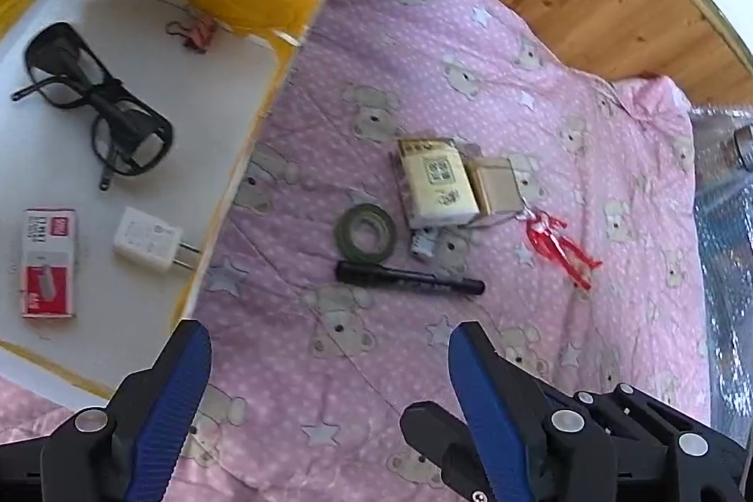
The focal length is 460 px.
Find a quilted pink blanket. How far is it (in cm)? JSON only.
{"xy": [344, 421], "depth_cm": 30.9}
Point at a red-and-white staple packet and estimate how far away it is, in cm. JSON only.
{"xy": [49, 252], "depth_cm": 25.7}
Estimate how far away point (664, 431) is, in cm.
12.8
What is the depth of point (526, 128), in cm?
48.1
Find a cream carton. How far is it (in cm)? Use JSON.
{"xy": [438, 182], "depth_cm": 36.9}
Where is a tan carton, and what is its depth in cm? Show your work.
Position in the image: (495, 186)
Edges: (487, 157), (504, 215)
Span in pixels = sqrt((504 - 487)^2 + (215 - 157)^2) = 60 px
True span ≈ 5.2 cm
Depth = focal length * true span / span in pixels = 460 * 5.2 / 60 = 39.9 cm
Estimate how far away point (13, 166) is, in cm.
27.3
